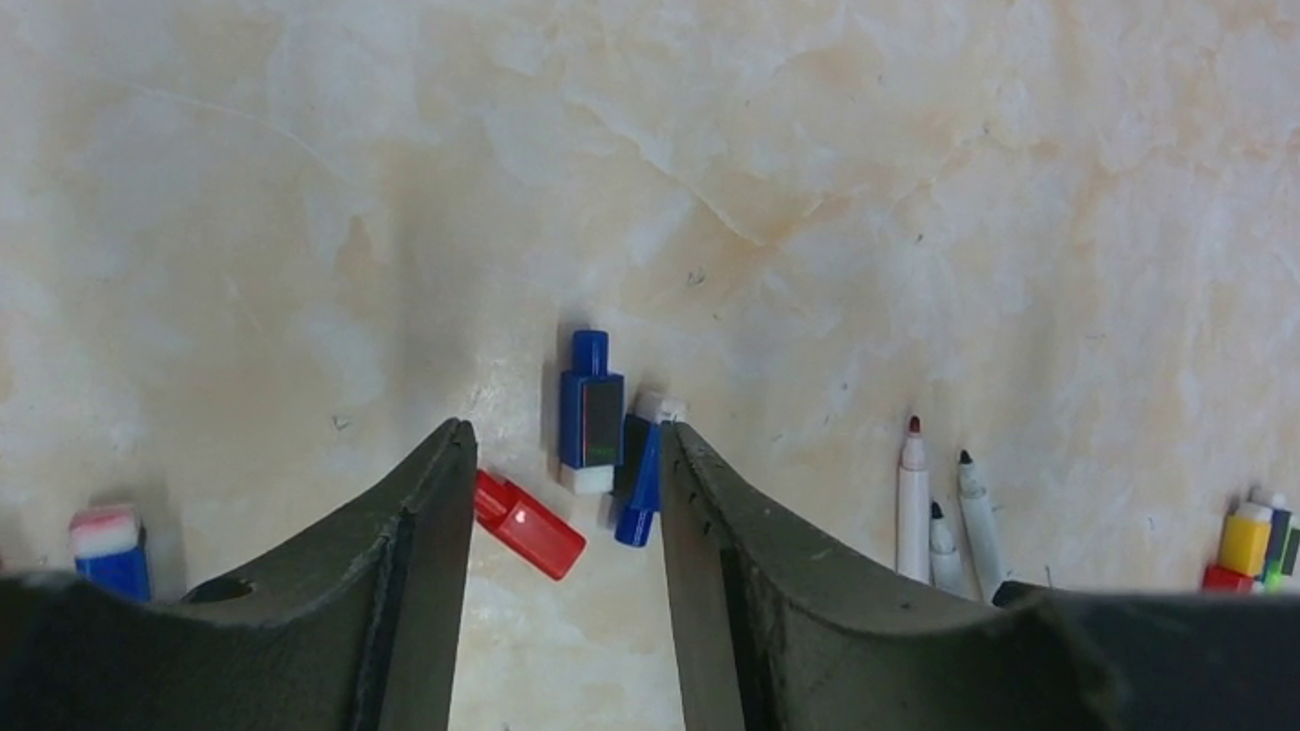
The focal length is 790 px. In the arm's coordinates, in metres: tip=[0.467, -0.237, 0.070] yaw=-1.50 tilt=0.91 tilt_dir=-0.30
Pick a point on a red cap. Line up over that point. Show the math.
Red cap: pixel (516, 518)
Where the gripper would land: (481, 412)
Offset right in the image ~ 0.006 m
Offset up in the image ~ -0.025 m
Image right, in the arm's axes = (cos(yaw), sin(yaw)) = (cos(-1.50), sin(-1.50)) = (0.071, -0.997)
Image up, in the arm's axes = (-sin(yaw), cos(yaw)) = (0.997, 0.071)
Move = offset right * image right + offset up * image up = 0.006 * (0.071, -0.997) + (-0.025) * (0.997, 0.071) = (-0.024, -0.008) m
New position = tip + move = (0.467, -0.237) + (-0.024, -0.008) = (0.443, -0.245) m
Length of the move = sqrt((-0.024)**2 + (-0.008)**2) = 0.025 m
Lined up before the move (within 0.02 m)? 0.025 >= 0.02, so no
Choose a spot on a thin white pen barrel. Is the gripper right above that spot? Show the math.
Thin white pen barrel: pixel (975, 496)
Where the gripper would land: (481, 412)
Offset right in the image ~ 0.177 m
Offset up in the image ~ -0.039 m
Image right, in the arm's axes = (cos(yaw), sin(yaw)) = (cos(-1.50), sin(-1.50)) = (0.071, -0.997)
Image up, in the arm's axes = (-sin(yaw), cos(yaw)) = (0.997, 0.071)
Move = offset right * image right + offset up * image up = 0.177 * (0.071, -0.997) + (-0.039) * (0.997, 0.071) = (-0.026, -0.179) m
New position = tip + move = (0.467, -0.237) + (-0.026, -0.179) = (0.441, -0.416) m
Length of the move = sqrt((-0.026)**2 + (-0.179)**2) = 0.181 m
Lined up (within 0.02 m)? 0.181 >= 0.02, so no
